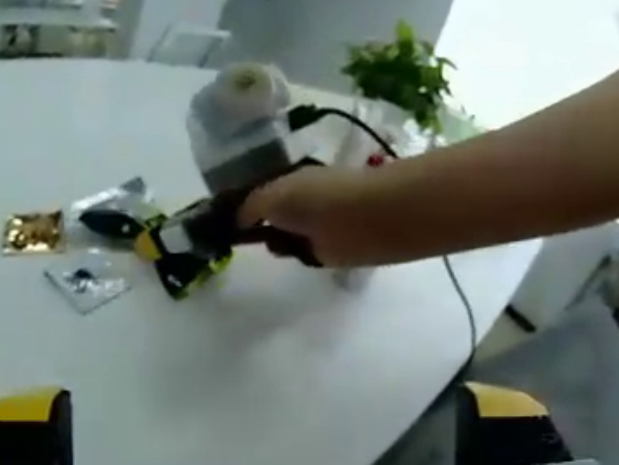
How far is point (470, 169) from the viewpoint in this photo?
0.197 m

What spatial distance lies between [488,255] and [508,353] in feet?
1.259

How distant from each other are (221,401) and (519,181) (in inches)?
9.37

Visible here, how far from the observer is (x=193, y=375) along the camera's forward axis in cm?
24.0

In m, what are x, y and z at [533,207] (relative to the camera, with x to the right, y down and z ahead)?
(0.134, -0.015, 0.190)

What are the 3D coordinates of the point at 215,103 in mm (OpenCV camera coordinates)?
(-53, -77, 203)

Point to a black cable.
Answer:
[472,328]

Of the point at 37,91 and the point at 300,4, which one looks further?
the point at 300,4

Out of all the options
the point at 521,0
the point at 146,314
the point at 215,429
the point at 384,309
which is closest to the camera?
the point at 215,429

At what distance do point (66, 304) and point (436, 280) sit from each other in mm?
454

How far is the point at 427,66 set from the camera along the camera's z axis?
984 mm

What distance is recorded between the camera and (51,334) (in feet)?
0.689

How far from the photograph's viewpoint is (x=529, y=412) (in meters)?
0.082

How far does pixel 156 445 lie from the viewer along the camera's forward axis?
0.607ft

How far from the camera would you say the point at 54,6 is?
120.06 inches

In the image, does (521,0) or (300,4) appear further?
(300,4)

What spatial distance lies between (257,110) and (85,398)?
0.697ft

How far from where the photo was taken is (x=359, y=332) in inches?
13.83
